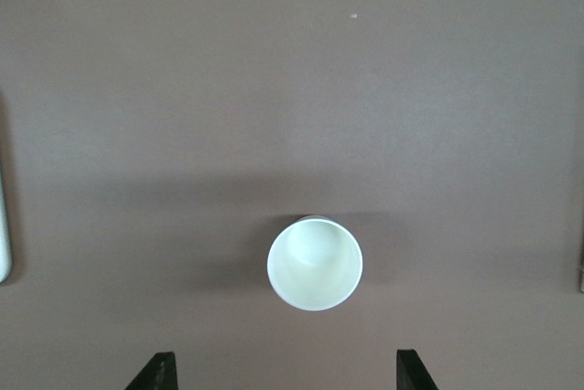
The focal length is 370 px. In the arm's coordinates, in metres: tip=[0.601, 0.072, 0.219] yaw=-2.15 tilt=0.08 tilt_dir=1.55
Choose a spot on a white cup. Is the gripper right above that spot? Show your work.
White cup: pixel (315, 255)
Spot straight below the gripper: (312, 246)
Gap right in the picture ≈ 0.003 m
Gap up in the picture ≈ -0.009 m
Picture right, in the arm's axes = (cos(yaw), sin(yaw)) = (cos(-2.15), sin(-2.15)) = (-0.547, -0.837)
Picture up, in the arm's axes = (-sin(yaw), cos(yaw)) = (0.837, -0.547)
Move = gap right × picture right + gap up × picture up = 0.003 × (-0.547, -0.837) + (-0.009) × (0.837, -0.547) = (-0.009, 0.002) m
New position = tip + move = (0.601, 0.072) + (-0.009, 0.002) = (0.592, 0.074) m
Length of the move = √((-0.009)² + 0.002²) = 0.009 m
Lined up (within 0.02 m)? 0.009 < 0.02, so yes
